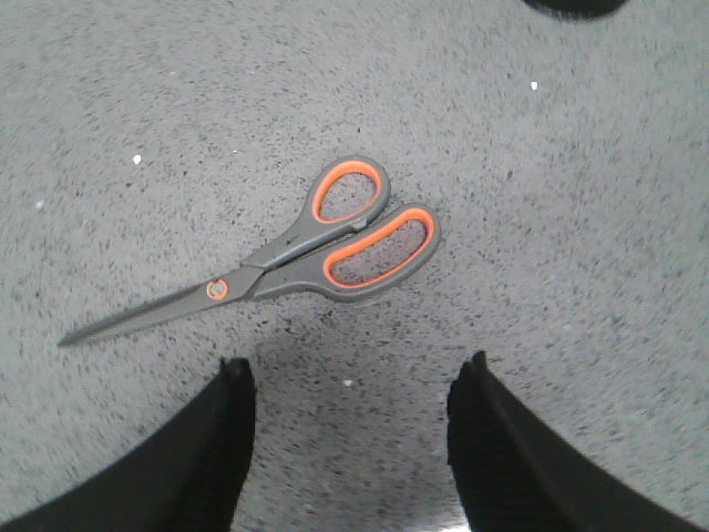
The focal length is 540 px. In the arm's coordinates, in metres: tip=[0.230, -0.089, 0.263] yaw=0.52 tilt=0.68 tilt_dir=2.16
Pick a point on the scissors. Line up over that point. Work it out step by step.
Scissors: at (291, 263)
Where the gripper would land: (362, 415)
Error right in the picture ~ -0.037 m
Error up in the picture ~ 0.074 m
Picture right, in the arm's axes = (cos(yaw), sin(yaw)) = (cos(0.52), sin(0.52)) = (0.868, 0.497)
Picture up, in the arm's axes = (-sin(yaw), cos(yaw)) = (-0.497, 0.868)
Move = error right * picture right + error up * picture up = -0.037 * (0.868, 0.497) + 0.074 * (-0.497, 0.868) = (-0.069, 0.046) m
New position = tip + move = (0.230, -0.089) + (-0.069, 0.046) = (0.161, -0.043) m
Distance to move = sqrt((-0.069)**2 + 0.046**2) = 0.083 m
Lined up before the move (within 0.02 m)? 0.083 >= 0.02, so no
